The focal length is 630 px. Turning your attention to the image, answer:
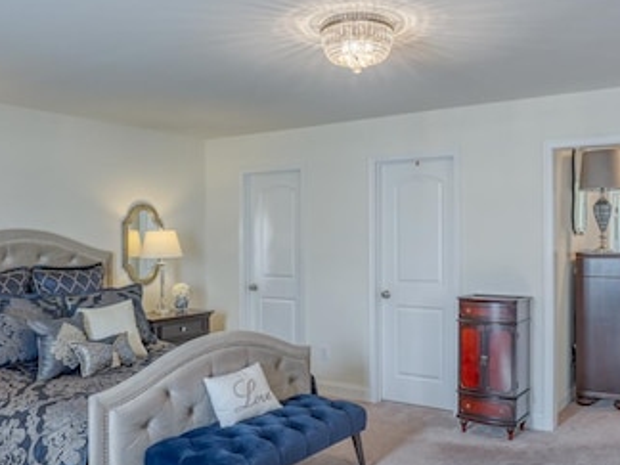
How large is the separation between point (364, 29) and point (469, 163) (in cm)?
231

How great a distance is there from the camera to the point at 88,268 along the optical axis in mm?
4866

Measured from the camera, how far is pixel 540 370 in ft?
14.7

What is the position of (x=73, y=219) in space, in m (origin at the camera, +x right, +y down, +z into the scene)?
(-1.91, -0.11, 5.17)

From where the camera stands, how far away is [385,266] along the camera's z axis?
5.31 m

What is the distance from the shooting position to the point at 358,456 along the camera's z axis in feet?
11.7

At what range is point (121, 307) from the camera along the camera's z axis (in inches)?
163

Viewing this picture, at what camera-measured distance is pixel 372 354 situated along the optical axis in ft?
17.4

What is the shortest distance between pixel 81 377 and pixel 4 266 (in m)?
1.51

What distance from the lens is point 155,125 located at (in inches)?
219

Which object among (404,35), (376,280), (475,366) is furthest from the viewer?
(376,280)

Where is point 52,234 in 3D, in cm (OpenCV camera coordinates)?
(-201, 2, 499)

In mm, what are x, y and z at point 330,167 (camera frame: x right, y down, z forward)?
(185, -572, 5544)

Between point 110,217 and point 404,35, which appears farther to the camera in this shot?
point 110,217

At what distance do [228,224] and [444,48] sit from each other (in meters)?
3.39

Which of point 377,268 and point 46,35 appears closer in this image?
point 46,35

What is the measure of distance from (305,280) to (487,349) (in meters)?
1.92

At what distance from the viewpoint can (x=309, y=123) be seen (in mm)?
5459

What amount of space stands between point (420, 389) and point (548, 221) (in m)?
1.73

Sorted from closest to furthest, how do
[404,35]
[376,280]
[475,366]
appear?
[404,35], [475,366], [376,280]

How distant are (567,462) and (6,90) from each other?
172 inches

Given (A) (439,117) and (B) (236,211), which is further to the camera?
(B) (236,211)

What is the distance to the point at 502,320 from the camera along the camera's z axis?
4.28 metres
